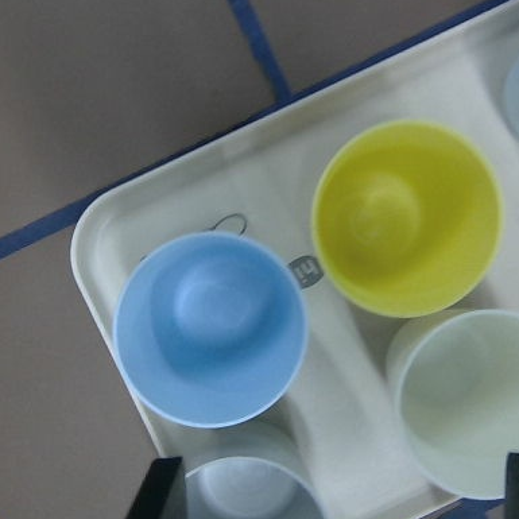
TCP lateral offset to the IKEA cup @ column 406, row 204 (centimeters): 4.1 to the right
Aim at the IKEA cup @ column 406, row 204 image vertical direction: up
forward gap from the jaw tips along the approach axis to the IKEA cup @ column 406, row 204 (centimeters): 15.2
